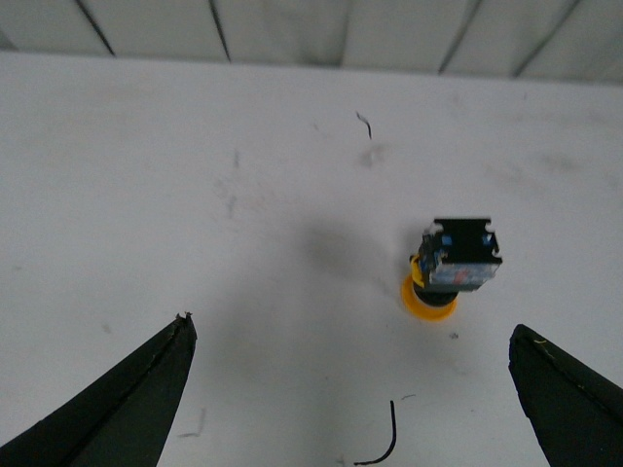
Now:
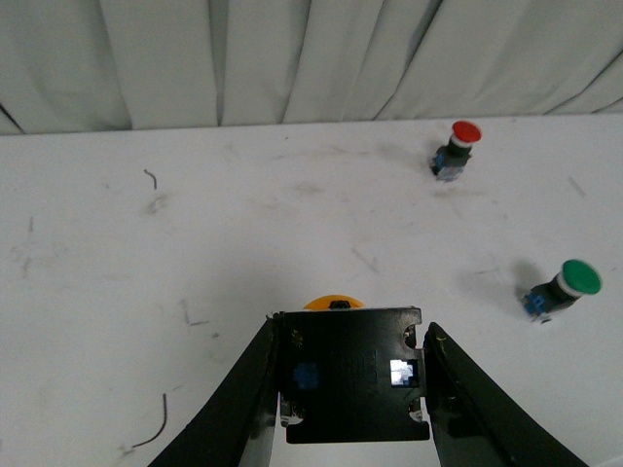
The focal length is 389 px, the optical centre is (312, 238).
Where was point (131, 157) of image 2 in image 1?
[342, 97]
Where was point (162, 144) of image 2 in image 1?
[375, 87]
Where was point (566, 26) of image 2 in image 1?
out of view
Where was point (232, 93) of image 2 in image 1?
[479, 29]
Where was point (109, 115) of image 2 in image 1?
[324, 45]
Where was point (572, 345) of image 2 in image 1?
out of view
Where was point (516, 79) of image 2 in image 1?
out of view
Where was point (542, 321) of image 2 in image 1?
out of view
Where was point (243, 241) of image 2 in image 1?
hidden
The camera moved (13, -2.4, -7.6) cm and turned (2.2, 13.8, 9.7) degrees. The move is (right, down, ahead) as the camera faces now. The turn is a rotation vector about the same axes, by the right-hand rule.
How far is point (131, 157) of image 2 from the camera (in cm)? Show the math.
Match in image 1: (342, 97)
Lens distortion: small
Corrected for the turn = (342, 97) rotated by (-2.2, -13.8, -9.7) degrees = (225, 116)
Disparity in x = 225 − 131 = 94 px
Pixels from centre = 225 − 312 = -87 px
Depth = (focal length × move right − pixels from centre × move ahead) / disparity = (389 × 13 − (-87) × (-7.6)) / 94 = (5057 − 661.2) / 94 = 4395.8 / 94 = 46.8 cm
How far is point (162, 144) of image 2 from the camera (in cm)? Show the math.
Match in image 1: (375, 87)
Lens distortion: small
Corrected for the turn = (375, 87) rotated by (-2.2, -13.8, -9.7) degrees = (256, 104)
Disparity in x = 256 − 162 = 94 px
Pixels from centre = 256 − 312 = -56 px
Depth = (focal length × move right − pixels from centre × move ahead) / disparity = (389 × 13 − (-56) × (-7.6)) / 94 = (5057 − 425.6) / 94 = 4631.4 / 94 = 49.3 cm
